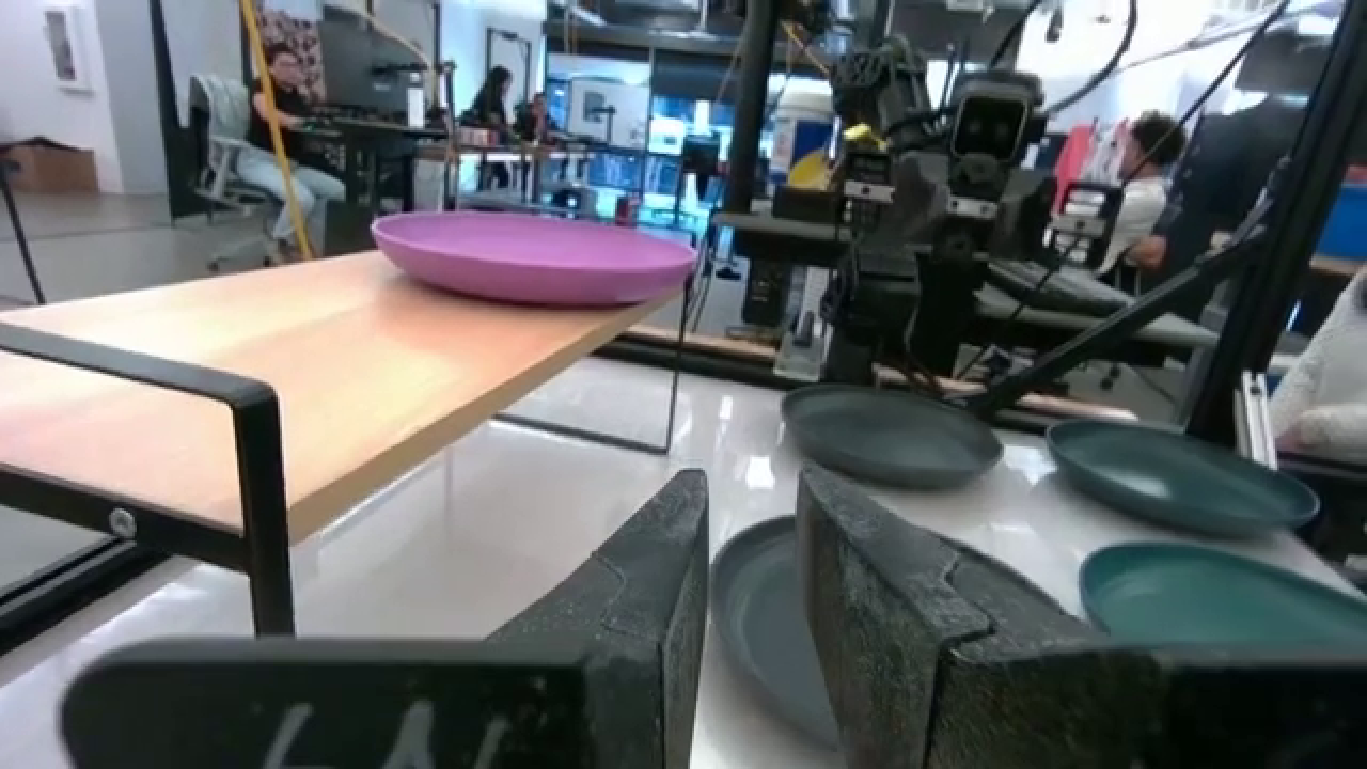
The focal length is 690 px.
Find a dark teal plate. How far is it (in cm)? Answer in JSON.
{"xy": [1169, 594], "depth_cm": 43.7}
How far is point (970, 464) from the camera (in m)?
0.60
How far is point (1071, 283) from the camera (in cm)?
116.2
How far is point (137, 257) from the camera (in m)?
3.67
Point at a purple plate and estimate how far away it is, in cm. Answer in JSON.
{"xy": [539, 265], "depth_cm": 35.2}
